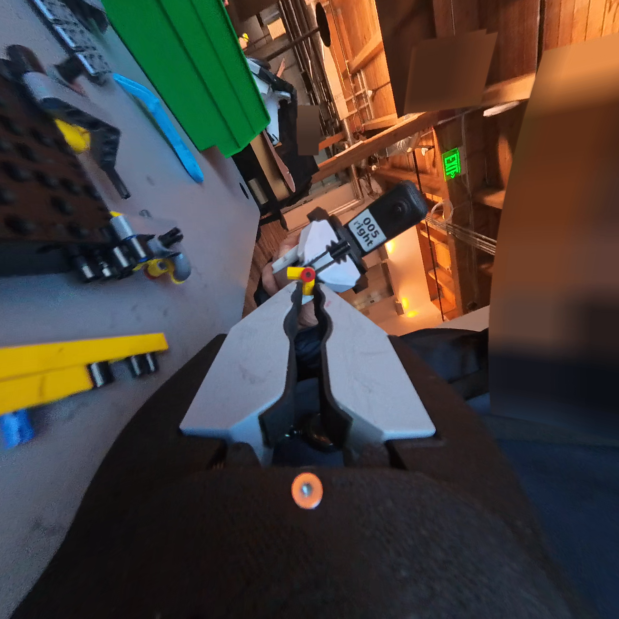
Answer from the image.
What's the spatial distance between the point at (453,9) and the point at (280,7) in metres? Answer: ~3.936m
Can you tell how much farther the camera is from the point at (477,308) than from the point at (453,9) in metres? Answer: ~1.955m
Please report the distance between the lens and the point at (151,63). Measure in metres. Answer: ~0.266m
Need depth of the point at (280,7) from the camera. Measure in metres. Answer: ~4.855m
Depth estimate for the point at (212,112), please. Measure in metres. Answer: ~0.308m
